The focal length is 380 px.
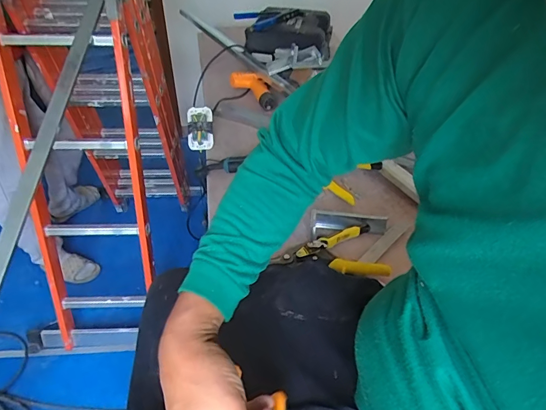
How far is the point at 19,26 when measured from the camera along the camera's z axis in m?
0.981

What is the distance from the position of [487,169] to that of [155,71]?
43.68 inches

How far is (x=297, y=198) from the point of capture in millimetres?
433

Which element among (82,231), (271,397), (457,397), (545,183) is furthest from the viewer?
(82,231)

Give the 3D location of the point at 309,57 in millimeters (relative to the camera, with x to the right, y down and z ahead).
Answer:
(112, -450, 1164)

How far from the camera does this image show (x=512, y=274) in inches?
8.92

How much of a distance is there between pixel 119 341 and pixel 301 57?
3.619 feet

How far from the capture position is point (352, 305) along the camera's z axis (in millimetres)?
502

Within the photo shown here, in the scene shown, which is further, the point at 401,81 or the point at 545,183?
the point at 401,81

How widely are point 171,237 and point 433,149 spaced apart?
162.9 centimetres

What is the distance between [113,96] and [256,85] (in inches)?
18.89

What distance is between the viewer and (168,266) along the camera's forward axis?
178.8 cm

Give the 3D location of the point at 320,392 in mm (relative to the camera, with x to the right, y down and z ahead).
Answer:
(49, 197, 400)

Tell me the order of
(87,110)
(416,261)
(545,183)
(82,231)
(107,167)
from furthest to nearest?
1. (107,167)
2. (87,110)
3. (82,231)
4. (416,261)
5. (545,183)

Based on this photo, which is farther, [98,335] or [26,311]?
[26,311]

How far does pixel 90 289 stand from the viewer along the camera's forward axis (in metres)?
1.532

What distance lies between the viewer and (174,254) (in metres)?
1.795

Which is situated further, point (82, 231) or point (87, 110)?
point (87, 110)

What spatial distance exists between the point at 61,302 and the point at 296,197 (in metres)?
1.120

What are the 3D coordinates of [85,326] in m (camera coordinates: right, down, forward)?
(-0.638, 0.413, 1.298)

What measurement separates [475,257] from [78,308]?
1.324 m

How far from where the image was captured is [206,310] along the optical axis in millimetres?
355

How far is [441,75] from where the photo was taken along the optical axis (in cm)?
24.6
